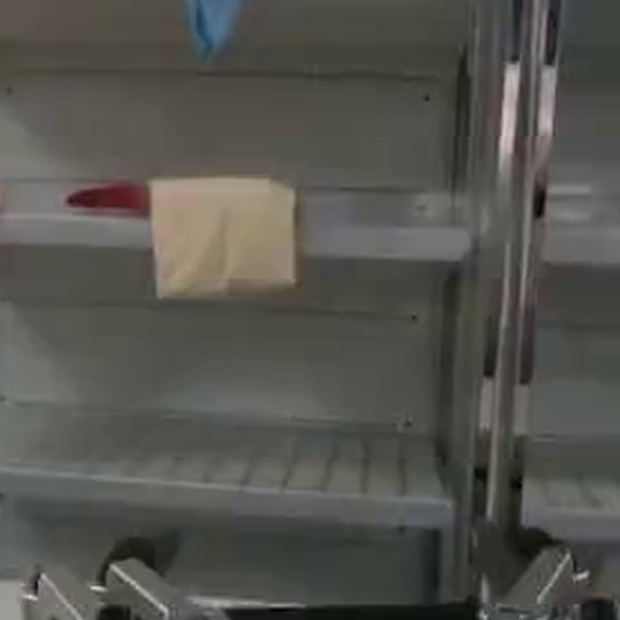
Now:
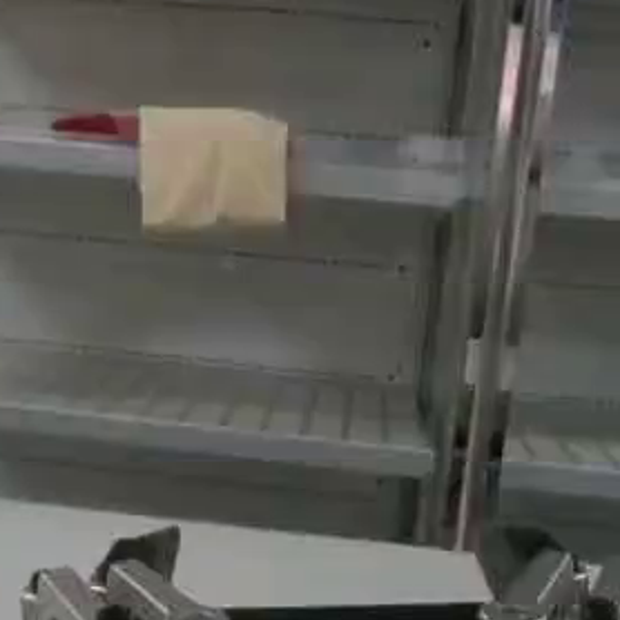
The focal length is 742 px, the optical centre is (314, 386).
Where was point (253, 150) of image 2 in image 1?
[261, 216]
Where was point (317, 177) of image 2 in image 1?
[326, 238]
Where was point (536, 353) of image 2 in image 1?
[552, 396]
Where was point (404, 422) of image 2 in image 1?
[423, 473]
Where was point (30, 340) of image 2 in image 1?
[53, 405]
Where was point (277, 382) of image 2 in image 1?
[296, 437]
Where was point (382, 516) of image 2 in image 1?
[406, 576]
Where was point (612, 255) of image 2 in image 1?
out of view
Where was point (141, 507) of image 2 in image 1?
[167, 566]
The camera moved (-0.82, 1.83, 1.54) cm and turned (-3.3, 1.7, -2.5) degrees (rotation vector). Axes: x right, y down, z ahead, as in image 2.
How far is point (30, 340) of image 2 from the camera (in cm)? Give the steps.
In image 1: (53, 405)
Lens distortion: small
With the camera's turn undone = (53, 405) rotated by (3.3, -1.7, 2.5) degrees = (28, 350)
Disparity in y = 350 - 340 = 10 px
Pixels from centre = 350 - 386 = -36 px
Depth = (focal length * move down - pixels from centre * move ahead) / disparity = (742 * 1.83 - (-36) * 1.54) / 10 = (1357.86 - (-55.44)) / 10 = 1413.3 / 10 = 141.3 cm
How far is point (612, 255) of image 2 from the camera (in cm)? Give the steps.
In image 1: out of view, so can't triangulate
Estimated depth ~ 128.0 cm
